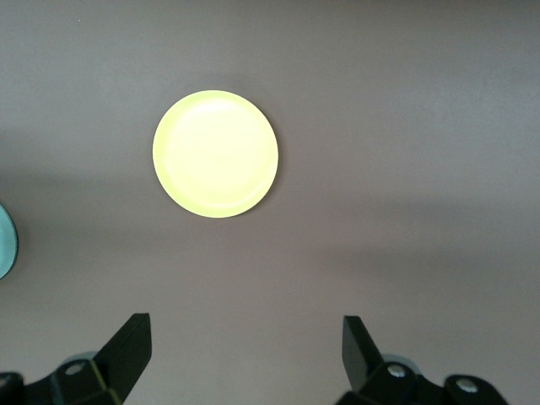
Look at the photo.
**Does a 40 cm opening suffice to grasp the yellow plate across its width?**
Yes

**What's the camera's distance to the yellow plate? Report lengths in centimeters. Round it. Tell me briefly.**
49 cm, roughly.

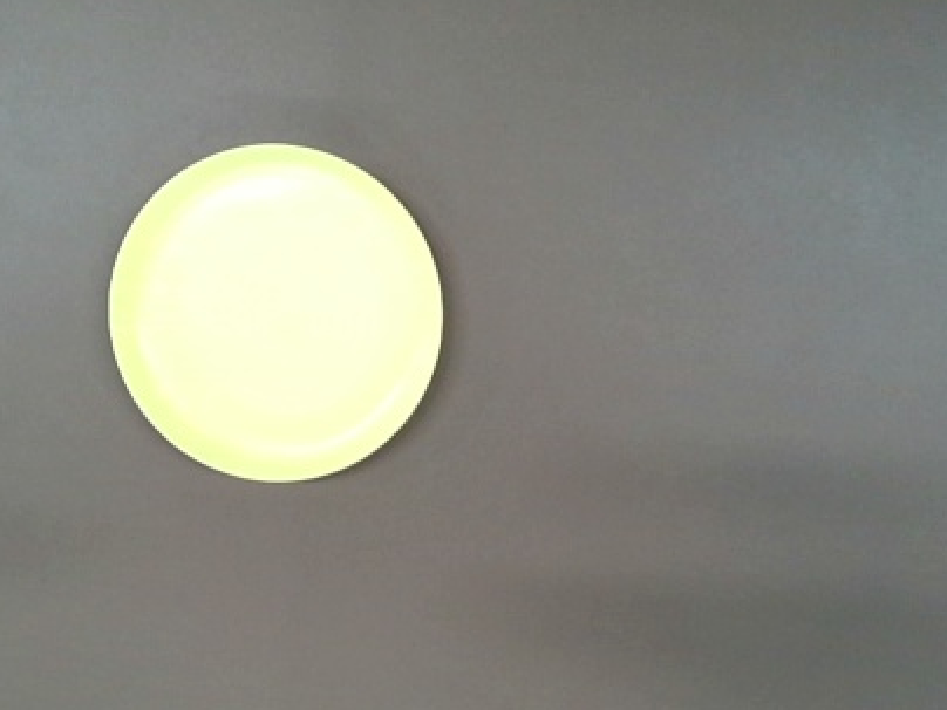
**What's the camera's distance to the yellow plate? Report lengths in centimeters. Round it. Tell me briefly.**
51 cm, roughly.

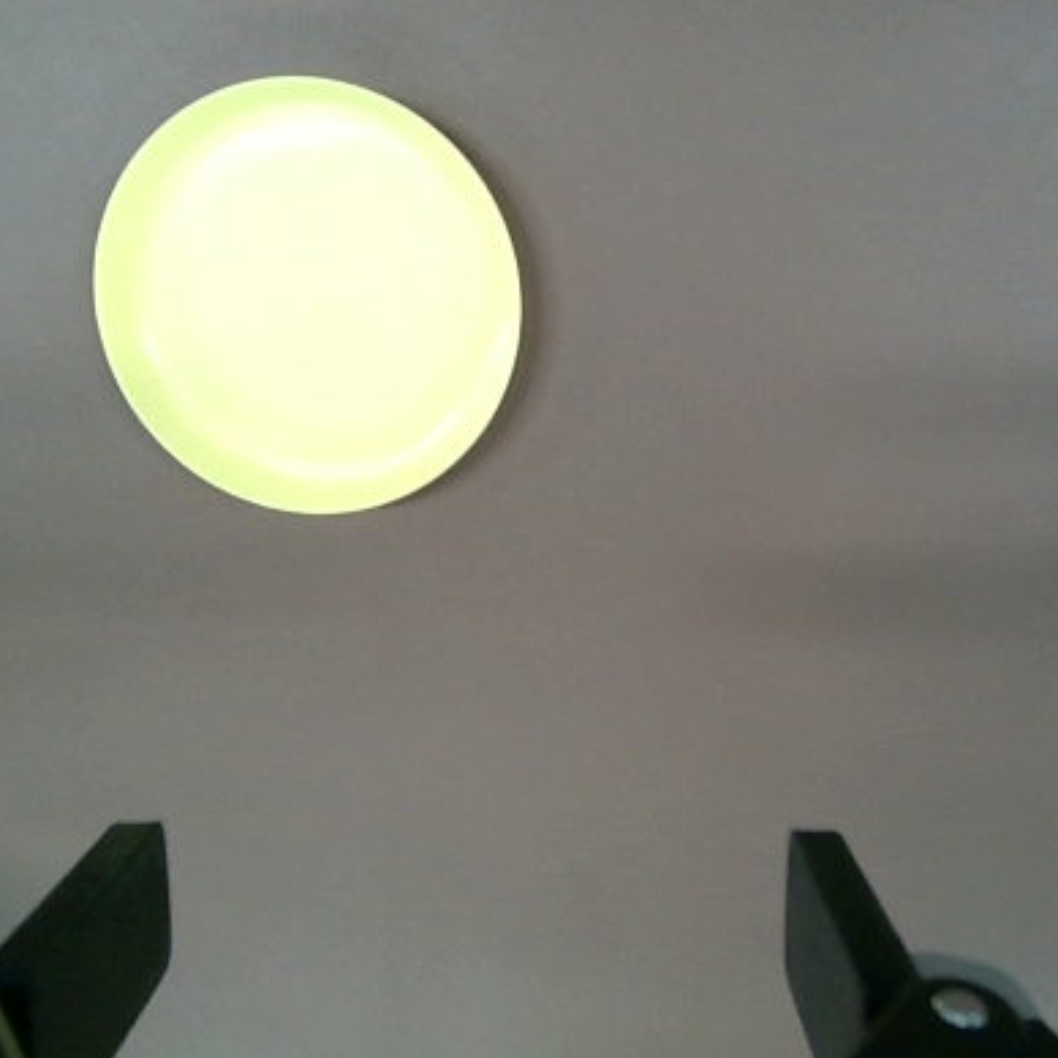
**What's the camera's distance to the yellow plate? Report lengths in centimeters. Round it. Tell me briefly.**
46 cm, roughly.

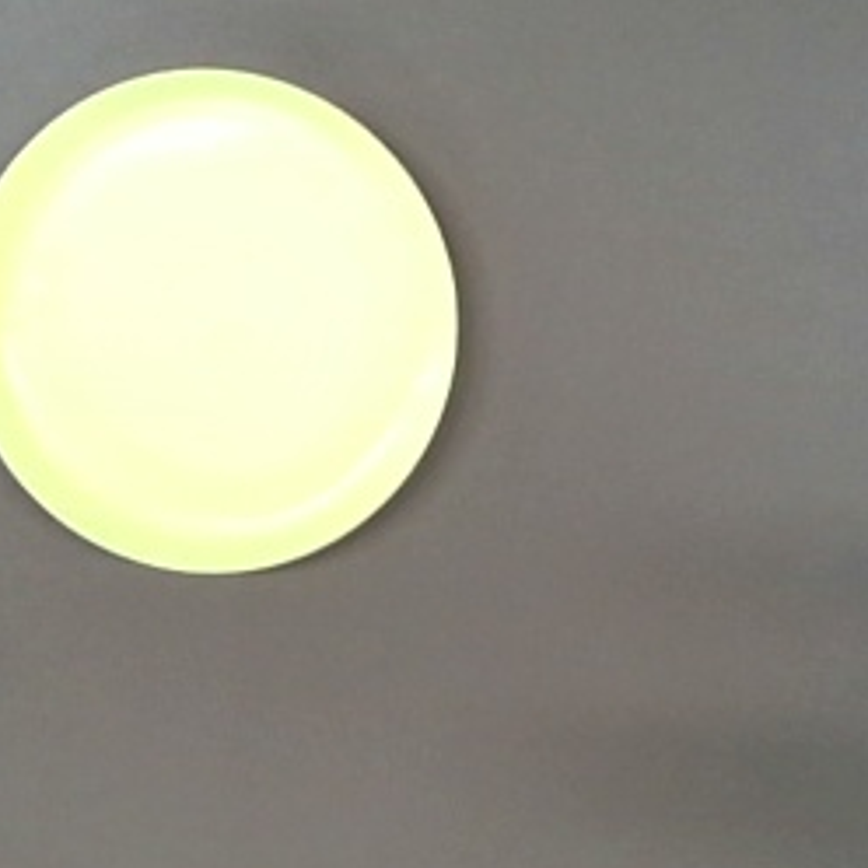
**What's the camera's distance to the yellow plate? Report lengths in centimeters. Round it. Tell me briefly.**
51 cm, roughly.

